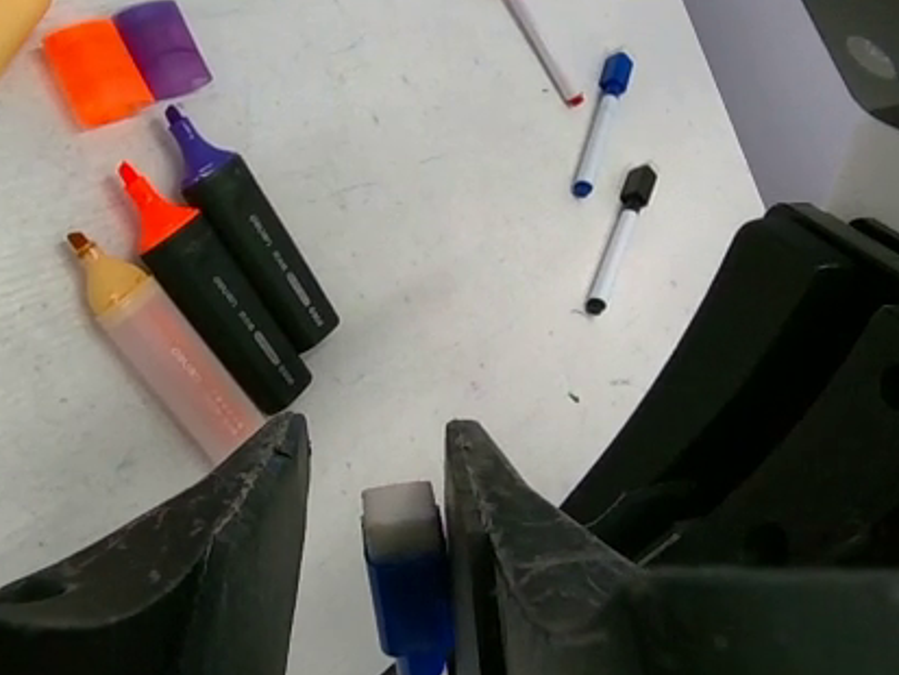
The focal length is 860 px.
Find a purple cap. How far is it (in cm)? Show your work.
Position in the image: (151, 27)
Edge pixels: (141, 6), (184, 91)
Span in the image = sqrt((184 - 141)^2 + (91 - 6)^2) = 95 px
Actual span ≈ 3.2 cm
Distance from the camera = focal length * actual span / span in the image = 860 * 3.2 / 95 = 29.0 cm
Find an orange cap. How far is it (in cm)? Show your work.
Position in the image: (99, 77)
Edge pixels: (73, 25), (119, 118)
Span in the image = sqrt((119 - 73)^2 + (118 - 25)^2) = 104 px
Actual span ≈ 3.3 cm
Distance from the camera = focal length * actual span / span in the image = 860 * 3.3 / 104 = 27.3 cm
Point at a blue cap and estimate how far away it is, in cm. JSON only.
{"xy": [617, 72], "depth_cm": 49.2}
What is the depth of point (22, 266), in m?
0.27
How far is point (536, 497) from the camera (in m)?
0.10
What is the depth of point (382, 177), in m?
0.37
